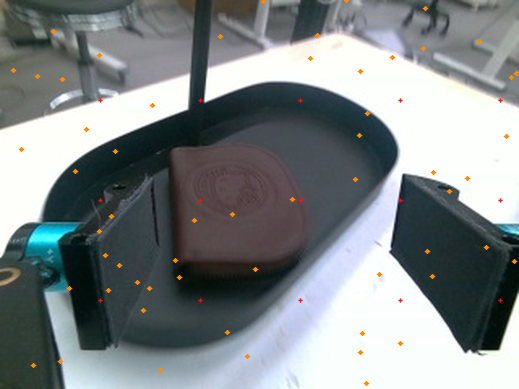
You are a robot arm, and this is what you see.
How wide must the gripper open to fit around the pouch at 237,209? 8.5 centimetres
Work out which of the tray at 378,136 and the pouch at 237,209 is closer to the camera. the pouch
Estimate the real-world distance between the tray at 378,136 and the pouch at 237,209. 17.8 centimetres
